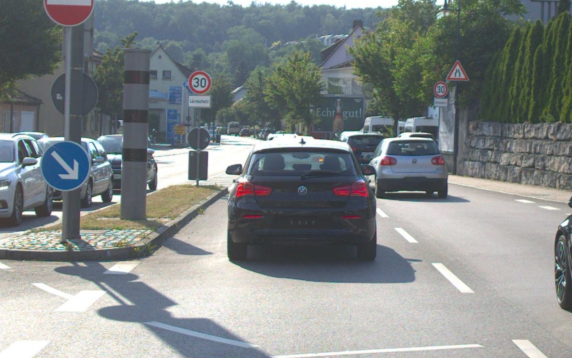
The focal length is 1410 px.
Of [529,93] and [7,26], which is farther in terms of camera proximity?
[7,26]

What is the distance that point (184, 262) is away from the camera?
16.5m

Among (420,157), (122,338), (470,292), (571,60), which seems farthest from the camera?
(571,60)

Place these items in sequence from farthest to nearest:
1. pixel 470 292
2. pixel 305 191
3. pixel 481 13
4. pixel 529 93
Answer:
pixel 481 13, pixel 529 93, pixel 305 191, pixel 470 292

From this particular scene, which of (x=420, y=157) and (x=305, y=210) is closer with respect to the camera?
(x=305, y=210)

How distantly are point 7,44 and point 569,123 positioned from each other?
26.9 meters

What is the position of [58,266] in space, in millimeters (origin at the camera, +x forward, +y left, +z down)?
(15559, 2506, 955)

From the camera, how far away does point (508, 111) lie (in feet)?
160

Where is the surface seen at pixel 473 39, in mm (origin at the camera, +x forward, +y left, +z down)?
(52036, -6951, -5135)

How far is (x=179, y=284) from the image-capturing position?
1404 cm

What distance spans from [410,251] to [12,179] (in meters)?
6.96

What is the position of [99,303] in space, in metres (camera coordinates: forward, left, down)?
(12.47, 1.64, 1.09)

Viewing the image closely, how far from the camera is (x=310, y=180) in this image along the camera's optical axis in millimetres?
15724

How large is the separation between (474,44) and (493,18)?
1320mm

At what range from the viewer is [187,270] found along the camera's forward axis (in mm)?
15422

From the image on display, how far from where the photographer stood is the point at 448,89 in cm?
5219

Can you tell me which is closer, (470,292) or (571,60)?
(470,292)

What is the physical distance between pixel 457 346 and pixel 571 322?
158 cm

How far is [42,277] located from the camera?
14496mm

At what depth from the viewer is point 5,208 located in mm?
21646

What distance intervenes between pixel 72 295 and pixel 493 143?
37438 mm

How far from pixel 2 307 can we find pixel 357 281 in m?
3.86

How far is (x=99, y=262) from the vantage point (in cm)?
1659
